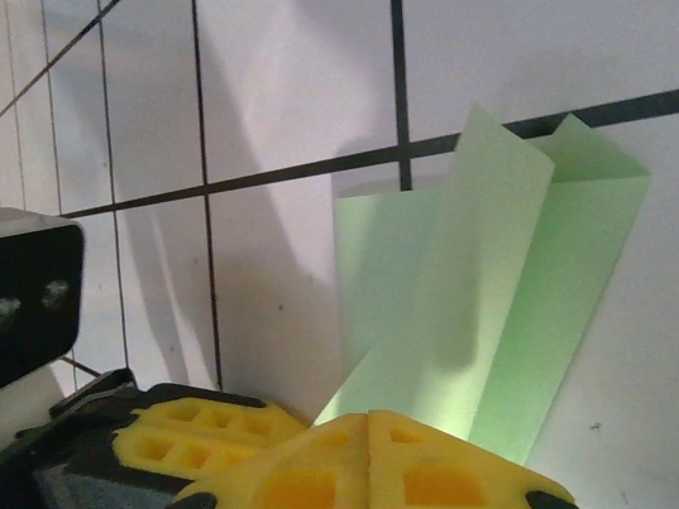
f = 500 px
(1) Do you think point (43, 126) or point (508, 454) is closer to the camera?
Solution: point (508, 454)
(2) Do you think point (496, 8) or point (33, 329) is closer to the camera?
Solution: point (496, 8)
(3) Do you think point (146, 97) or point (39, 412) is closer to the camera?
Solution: point (39, 412)
